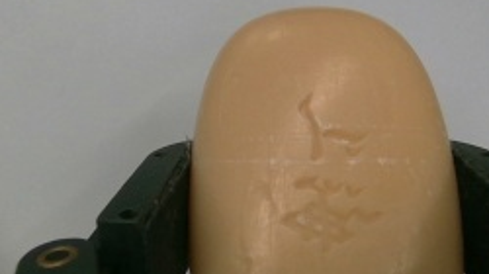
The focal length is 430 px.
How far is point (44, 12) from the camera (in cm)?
22.4
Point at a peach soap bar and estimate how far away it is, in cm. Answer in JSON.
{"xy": [327, 267], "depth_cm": 6.9}
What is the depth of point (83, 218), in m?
0.171
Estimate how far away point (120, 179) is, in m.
0.178
